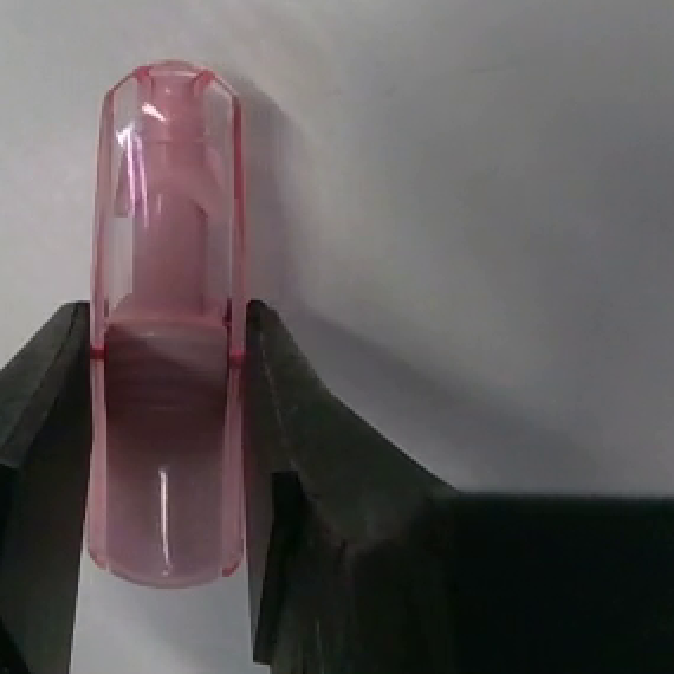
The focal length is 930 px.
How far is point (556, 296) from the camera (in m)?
0.147
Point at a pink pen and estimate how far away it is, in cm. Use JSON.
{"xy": [171, 230], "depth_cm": 13.6}
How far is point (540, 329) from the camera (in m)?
0.149
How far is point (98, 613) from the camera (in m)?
0.184
